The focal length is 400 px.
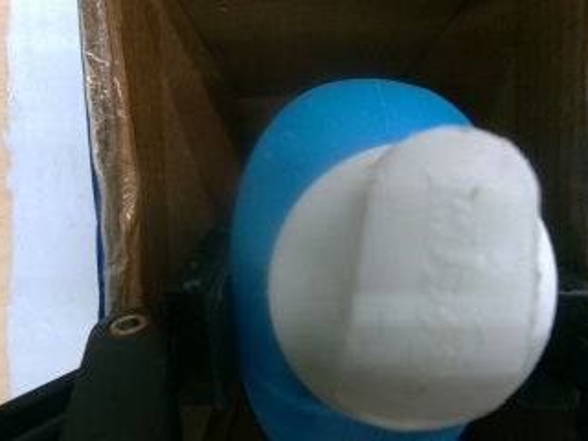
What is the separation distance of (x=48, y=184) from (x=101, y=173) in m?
0.207

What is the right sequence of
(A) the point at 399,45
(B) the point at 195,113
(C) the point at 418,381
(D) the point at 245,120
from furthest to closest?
(D) the point at 245,120
(A) the point at 399,45
(B) the point at 195,113
(C) the point at 418,381

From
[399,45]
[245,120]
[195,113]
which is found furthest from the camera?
[245,120]

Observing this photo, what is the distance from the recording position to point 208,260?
80 millimetres

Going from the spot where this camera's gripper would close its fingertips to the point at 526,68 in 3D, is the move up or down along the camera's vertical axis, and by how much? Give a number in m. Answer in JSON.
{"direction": "up", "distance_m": 0.045}

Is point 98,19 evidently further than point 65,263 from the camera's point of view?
No

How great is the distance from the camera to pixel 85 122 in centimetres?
24.6

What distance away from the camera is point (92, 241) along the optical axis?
0.248 meters

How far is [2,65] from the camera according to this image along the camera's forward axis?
0.254 meters

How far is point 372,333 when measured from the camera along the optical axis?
0.057 meters

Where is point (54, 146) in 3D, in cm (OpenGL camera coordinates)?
(-14.3, 4.5, -24.7)

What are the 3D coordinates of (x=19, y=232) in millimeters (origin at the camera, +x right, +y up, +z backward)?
(-165, -7, -251)

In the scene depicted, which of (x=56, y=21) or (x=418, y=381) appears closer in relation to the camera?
(x=418, y=381)

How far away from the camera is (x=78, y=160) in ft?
0.809

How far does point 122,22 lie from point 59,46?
0.686 feet

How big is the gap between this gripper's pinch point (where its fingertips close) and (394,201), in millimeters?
57

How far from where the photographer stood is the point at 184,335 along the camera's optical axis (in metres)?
0.071

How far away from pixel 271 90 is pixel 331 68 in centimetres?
4.6

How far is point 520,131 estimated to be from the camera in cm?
8.6

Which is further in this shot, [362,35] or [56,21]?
[56,21]

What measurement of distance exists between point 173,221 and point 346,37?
0.103m

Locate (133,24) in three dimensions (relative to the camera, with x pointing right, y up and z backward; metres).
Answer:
(-0.033, 0.040, -0.083)

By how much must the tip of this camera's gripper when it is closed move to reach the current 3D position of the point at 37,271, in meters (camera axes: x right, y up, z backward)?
(-0.172, -0.023, -0.138)

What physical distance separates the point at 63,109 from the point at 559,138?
10.20 inches

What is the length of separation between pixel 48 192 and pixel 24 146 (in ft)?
0.101

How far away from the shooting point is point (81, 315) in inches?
9.83

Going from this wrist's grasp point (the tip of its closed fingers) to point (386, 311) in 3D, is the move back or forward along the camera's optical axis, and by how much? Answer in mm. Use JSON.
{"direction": "back", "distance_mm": 56}
